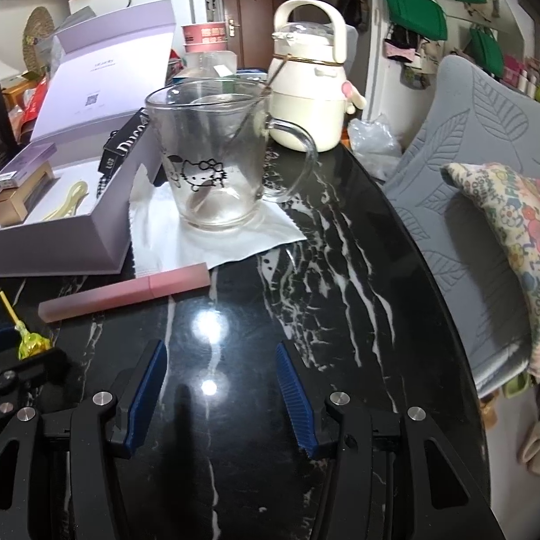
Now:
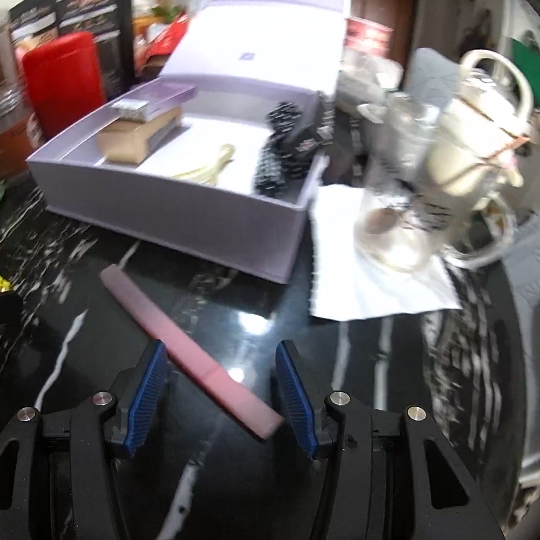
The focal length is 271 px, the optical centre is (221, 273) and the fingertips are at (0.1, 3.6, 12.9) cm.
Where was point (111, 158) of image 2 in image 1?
[4, 223]
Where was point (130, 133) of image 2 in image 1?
[9, 199]
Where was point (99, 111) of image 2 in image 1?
out of view
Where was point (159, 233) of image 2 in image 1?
[38, 267]
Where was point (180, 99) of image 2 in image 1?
[43, 158]
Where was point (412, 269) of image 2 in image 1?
[238, 222]
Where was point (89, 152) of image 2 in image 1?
out of view
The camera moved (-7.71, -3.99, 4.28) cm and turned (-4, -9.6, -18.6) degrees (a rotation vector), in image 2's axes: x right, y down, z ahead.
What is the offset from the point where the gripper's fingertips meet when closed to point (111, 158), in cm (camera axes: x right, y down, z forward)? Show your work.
In image 1: (4, 223)
Lens distortion: too large to triangulate
Depth ≈ 23.8 cm
Right of the camera ≈ -10.9 cm
Down from the camera ≈ -11.6 cm
Offset = (right, down, depth) − fingertips = (-10.9, -11.6, 23.8) − (0.1, 3.6, 12.9) = (-11.0, -15.2, 10.9) cm
If I closed now, would that point be between the fingertips? no
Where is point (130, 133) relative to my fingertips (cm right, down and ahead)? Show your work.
In image 1: (9, 199)
Lens distortion: too large to triangulate
Depth ≈ 21.0 cm
Right of the camera ≈ -8.1 cm
Down from the camera ≈ -12.6 cm
Offset = (right, down, depth) − fingertips = (-8.1, -12.6, 21.0) − (0.1, 3.6, 12.9) = (-8.2, -16.2, 8.1) cm
If I closed now, would that point be between the fingertips? no
